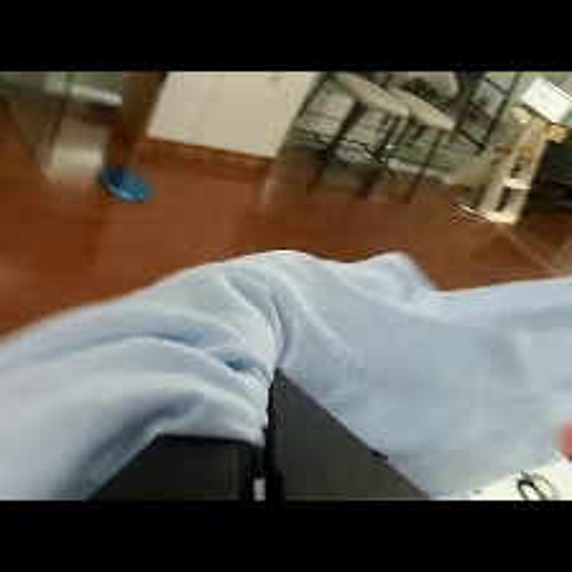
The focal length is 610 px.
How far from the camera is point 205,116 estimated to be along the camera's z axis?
8.913 ft

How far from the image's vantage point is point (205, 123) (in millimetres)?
2748
